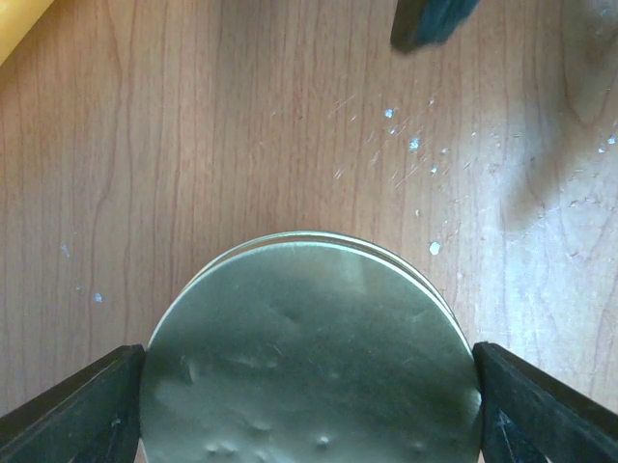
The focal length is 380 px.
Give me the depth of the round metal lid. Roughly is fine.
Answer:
87 millimetres.
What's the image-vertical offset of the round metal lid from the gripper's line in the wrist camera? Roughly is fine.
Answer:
It's 10 millimetres up.
